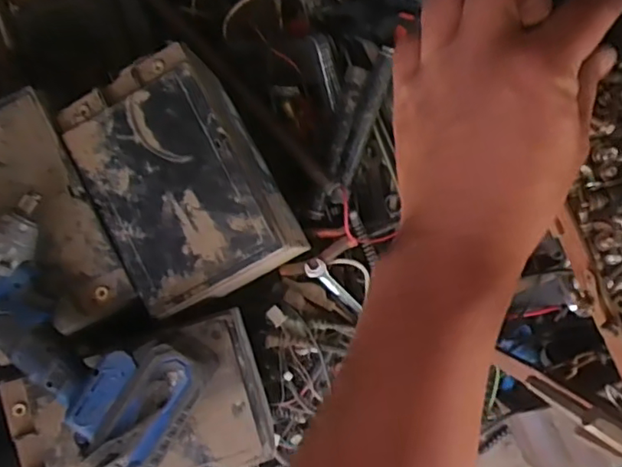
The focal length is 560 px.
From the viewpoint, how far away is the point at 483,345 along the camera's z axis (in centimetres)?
21.5

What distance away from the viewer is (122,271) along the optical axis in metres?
0.523

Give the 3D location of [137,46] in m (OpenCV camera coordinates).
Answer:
(-0.211, -0.227, 0.686)

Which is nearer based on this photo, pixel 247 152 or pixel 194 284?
pixel 194 284

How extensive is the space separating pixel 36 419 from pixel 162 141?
274mm

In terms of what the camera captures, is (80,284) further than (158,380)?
Yes

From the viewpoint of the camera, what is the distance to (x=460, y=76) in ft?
0.763

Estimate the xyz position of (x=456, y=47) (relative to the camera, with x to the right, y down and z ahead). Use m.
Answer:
(0.061, -0.078, 0.236)

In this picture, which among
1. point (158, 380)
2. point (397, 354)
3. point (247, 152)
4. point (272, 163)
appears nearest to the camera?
point (397, 354)

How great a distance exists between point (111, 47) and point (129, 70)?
19.3 centimetres

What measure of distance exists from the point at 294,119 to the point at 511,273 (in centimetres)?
48.5

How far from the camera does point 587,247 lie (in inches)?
11.07

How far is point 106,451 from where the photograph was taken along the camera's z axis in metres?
0.432

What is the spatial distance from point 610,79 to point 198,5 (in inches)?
21.22

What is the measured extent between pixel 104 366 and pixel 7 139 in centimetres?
24.4

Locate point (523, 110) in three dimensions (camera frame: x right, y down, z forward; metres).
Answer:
(0.081, -0.047, 0.216)

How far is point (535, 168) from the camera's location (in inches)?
8.65

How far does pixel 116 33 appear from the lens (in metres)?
0.699

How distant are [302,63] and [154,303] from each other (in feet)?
1.079

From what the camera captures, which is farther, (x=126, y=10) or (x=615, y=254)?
(x=126, y=10)

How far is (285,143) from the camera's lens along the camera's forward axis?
636 millimetres

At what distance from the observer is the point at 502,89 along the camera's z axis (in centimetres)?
21.7

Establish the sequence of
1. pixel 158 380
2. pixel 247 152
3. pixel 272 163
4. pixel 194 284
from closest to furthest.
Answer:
pixel 158 380, pixel 194 284, pixel 247 152, pixel 272 163
